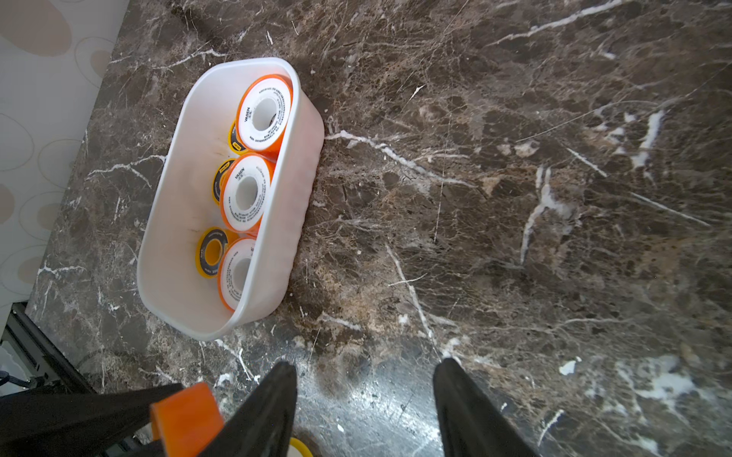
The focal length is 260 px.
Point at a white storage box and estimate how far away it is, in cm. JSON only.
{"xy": [179, 294], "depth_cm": 27.5}
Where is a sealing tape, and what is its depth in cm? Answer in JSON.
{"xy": [263, 115], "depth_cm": 25.7}
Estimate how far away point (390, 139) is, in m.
0.250
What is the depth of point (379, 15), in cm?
28.1
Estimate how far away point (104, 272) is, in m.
0.416
